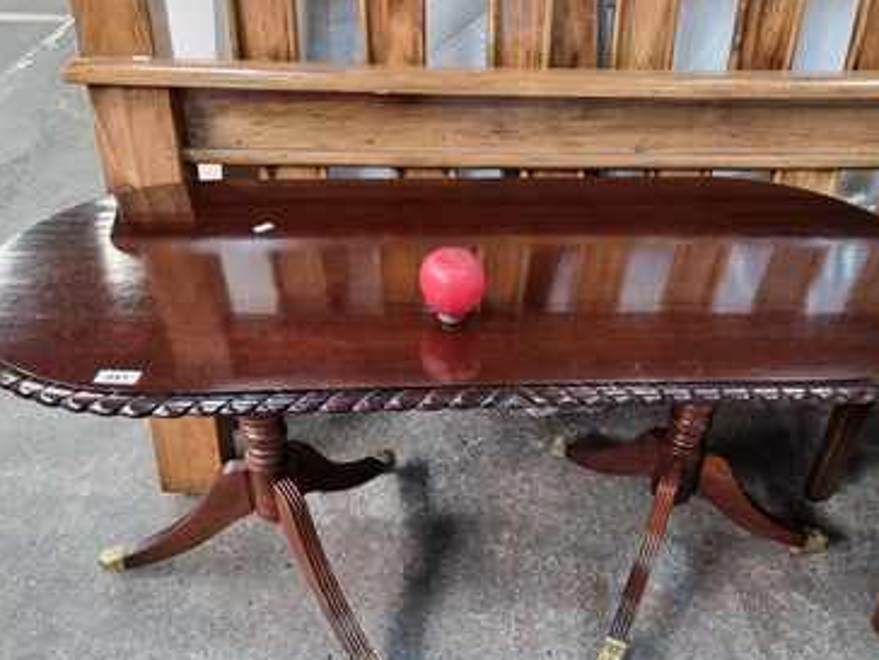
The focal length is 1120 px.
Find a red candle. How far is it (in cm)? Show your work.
Pixel: (452, 284)
Endpoints: (450, 247), (455, 322)
Size in the image = sqrt((455 - 450)**2 + (322 - 247)**2) = 75 px
Actual size ~ 8.2 cm
Depth = focal length * actual size / size in the image = 1120 * 8.2 / 75 = 122.5 cm
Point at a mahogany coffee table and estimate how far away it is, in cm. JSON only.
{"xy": [530, 337], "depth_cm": 125.2}
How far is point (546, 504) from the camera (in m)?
1.855
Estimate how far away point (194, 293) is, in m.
1.290
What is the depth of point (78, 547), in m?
1.744
